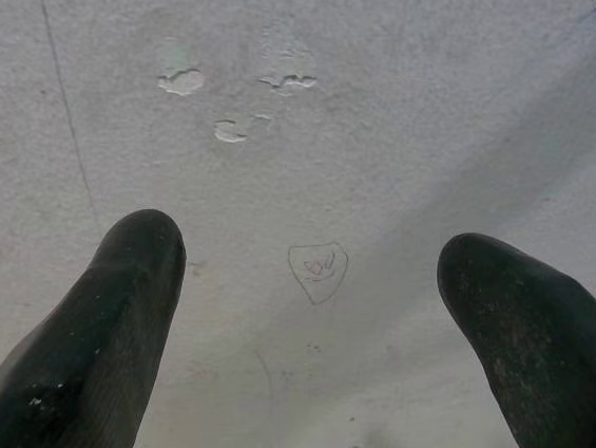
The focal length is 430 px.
Is the spot at pixel (x=126, y=236) less than 4 centimetres from the camera? Answer yes or no.
Answer: no
Distance from the spot at pixel (x=126, y=236) to the spot at pixel (x=214, y=16)?
Answer: The estimated distance from the spot at pixel (x=126, y=236) to the spot at pixel (x=214, y=16) is 8.3 centimetres.
In this photo, does the spot at pixel (x=170, y=281) lie less than 6 centimetres from the point the shot was taken from? Answer yes or no.
Answer: no
quick check: the spot at pixel (x=136, y=303) or the spot at pixel (x=214, y=16) closer to cam?
Answer: From the camera's viewpoint, the closer of the spot at pixel (x=136, y=303) and the spot at pixel (x=214, y=16) is the spot at pixel (x=136, y=303).
